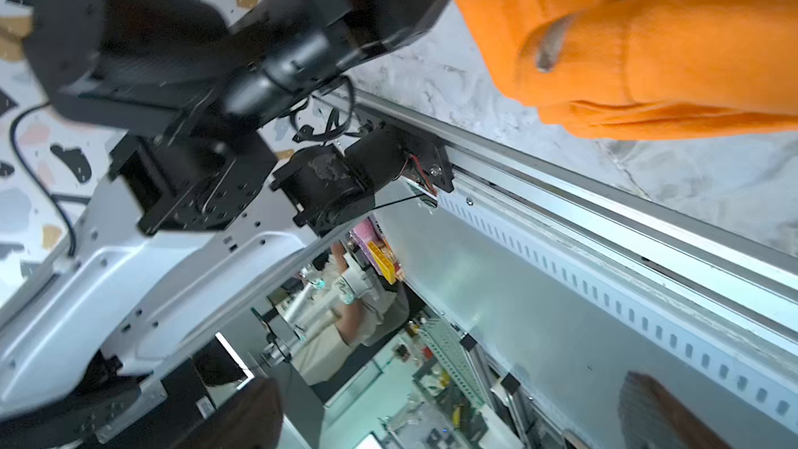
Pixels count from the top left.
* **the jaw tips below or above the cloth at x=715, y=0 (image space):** below
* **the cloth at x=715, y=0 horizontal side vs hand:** right
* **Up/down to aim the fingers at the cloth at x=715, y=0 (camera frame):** up
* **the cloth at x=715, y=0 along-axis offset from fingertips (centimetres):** 5.4
